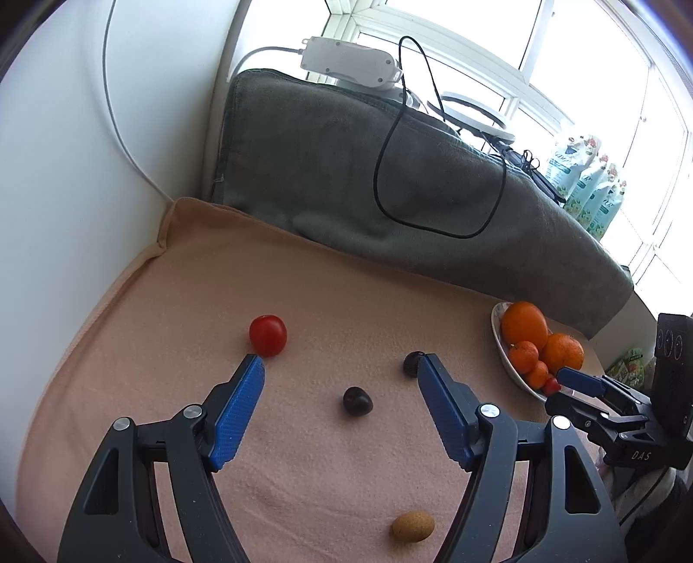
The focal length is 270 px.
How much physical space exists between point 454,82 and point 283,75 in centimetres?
91.4

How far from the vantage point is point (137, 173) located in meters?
0.167

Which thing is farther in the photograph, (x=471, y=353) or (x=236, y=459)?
(x=471, y=353)

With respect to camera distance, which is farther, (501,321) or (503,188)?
(501,321)

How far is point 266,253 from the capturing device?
29.3 centimetres

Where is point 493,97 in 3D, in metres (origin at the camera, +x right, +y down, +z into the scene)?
(0.612, -0.774, 0.740)

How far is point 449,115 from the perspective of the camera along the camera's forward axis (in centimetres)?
44.5

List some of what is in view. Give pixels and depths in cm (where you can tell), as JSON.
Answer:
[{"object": "white wall", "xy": [86, 151]}, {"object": "power strip", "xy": [351, 63], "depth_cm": 21.9}, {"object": "tan longan", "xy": [412, 526]}, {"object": "red cherry tomato", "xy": [267, 335], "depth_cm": 19.6}]

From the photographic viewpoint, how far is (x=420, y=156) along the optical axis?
242mm

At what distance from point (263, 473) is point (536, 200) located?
40.2 cm

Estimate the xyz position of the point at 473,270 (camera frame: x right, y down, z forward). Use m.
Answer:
(0.172, -0.024, 0.319)

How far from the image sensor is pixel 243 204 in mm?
299

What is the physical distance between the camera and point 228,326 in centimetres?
21.2

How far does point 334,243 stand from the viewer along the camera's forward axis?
0.320 m

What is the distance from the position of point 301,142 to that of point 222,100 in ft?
0.367

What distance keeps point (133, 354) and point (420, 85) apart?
1137mm

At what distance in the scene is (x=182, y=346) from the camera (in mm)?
182

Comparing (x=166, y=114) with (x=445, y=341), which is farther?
(x=445, y=341)
